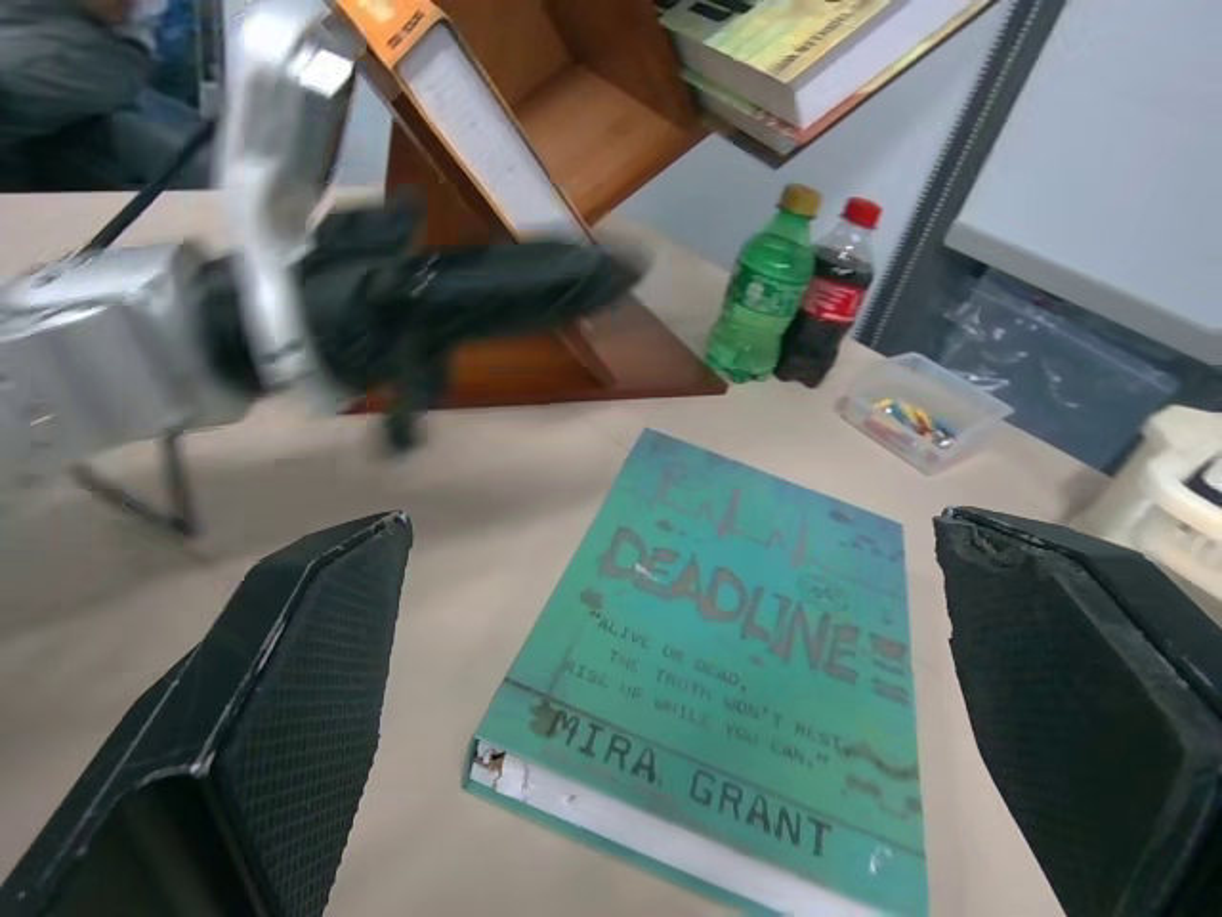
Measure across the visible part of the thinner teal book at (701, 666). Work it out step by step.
Actual size ≈ 16.8 cm
Endpoints: (548, 604), (915, 754)
Size in the image = √((915 − 548)² + (754 − 604)²) = 396 px
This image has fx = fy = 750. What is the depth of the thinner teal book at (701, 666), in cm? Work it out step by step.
Depth = focal length × actual size / size in the image = 750 × 16.8 / 396 = 31.8 cm
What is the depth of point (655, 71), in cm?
41.9
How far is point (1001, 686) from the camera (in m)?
0.083
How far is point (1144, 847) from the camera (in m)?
0.061
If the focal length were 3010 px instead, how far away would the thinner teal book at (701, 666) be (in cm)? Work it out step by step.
Depth = focal length × actual size / size in the image = 3010 × 16.8 / 396 = 127.7 cm
